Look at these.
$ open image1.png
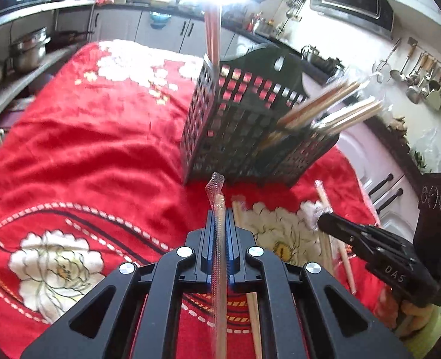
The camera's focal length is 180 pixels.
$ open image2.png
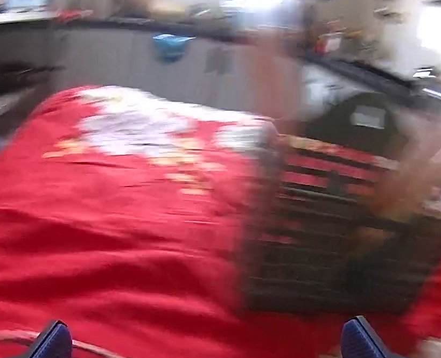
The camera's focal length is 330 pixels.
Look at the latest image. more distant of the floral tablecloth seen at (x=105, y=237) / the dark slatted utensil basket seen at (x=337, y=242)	floral tablecloth
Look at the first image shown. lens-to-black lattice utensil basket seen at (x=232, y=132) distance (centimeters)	16
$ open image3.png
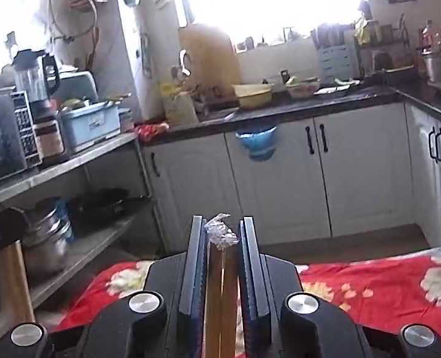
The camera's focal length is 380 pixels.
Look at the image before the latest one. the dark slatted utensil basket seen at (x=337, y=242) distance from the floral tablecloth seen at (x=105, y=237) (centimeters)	18
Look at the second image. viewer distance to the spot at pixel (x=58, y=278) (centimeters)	21
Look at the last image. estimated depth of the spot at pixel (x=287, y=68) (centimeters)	210
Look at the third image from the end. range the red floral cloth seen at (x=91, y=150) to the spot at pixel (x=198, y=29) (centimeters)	156
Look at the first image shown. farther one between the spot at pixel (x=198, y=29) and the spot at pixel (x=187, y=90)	spot at pixel (x=198, y=29)
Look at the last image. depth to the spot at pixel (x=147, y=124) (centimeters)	205
